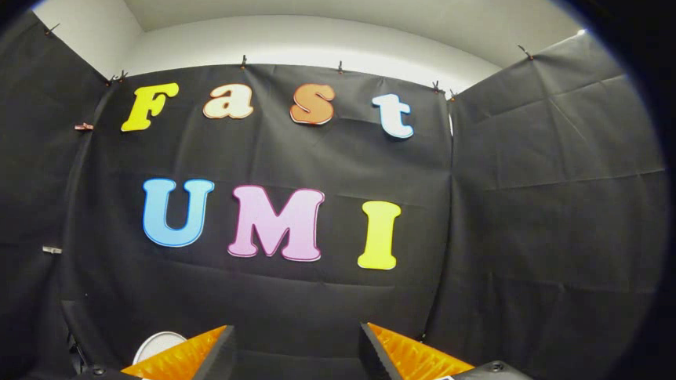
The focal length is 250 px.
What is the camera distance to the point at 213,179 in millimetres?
921

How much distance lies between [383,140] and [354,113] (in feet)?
0.622

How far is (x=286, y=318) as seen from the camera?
85.7 cm

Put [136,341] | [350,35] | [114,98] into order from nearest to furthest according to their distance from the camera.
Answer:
[136,341], [114,98], [350,35]

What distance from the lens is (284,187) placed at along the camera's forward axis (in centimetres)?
96.0

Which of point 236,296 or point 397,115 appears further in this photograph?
point 397,115

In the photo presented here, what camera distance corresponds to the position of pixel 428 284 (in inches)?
38.69

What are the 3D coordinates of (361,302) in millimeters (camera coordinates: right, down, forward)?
(109, 509, 919)

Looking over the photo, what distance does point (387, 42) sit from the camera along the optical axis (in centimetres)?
138.9

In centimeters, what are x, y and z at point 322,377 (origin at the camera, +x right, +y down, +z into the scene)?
(-2.9, 93.1, 80.7)

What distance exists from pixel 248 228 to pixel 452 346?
1060 mm

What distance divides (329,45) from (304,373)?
196.1 centimetres

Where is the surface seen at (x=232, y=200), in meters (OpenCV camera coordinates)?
(-0.405, 0.043, 0.916)

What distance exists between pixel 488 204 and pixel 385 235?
1.517 ft

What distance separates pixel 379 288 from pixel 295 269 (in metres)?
0.357

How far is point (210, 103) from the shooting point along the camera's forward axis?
3.204 feet

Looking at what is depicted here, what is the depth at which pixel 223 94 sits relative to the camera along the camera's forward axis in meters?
0.998

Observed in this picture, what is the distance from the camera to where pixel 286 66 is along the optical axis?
1080mm

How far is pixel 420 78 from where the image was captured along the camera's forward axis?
131.0cm

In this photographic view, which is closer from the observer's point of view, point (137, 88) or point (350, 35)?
point (137, 88)

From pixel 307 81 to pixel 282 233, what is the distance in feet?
2.590

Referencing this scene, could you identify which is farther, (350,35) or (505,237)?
(350,35)

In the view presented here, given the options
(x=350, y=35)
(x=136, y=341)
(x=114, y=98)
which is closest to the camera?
(x=136, y=341)
